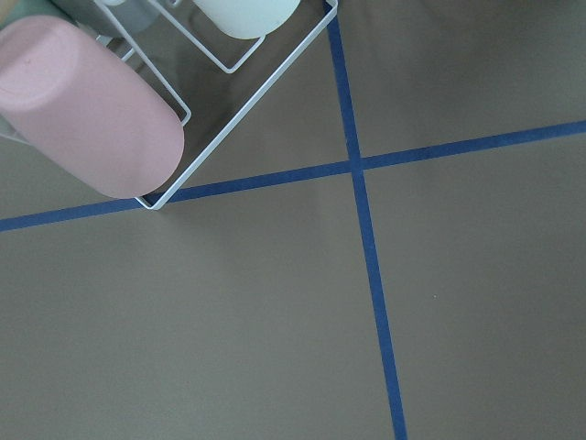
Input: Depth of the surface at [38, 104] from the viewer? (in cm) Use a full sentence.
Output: The camera sees the surface at [38, 104] at a depth of 20.1 cm.
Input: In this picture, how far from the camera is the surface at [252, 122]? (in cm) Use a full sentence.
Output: The camera sees the surface at [252, 122] at a depth of 35.4 cm.
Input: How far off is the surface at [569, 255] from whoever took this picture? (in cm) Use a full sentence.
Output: The distance between the lens and the surface at [569, 255] is 33.7 cm.
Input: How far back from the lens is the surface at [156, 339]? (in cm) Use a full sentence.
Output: Judging by eye, the surface at [156, 339] is 35.6 cm from the camera.
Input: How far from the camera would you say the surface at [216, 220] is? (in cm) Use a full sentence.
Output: The camera is separated from the surface at [216, 220] by 35.4 cm.
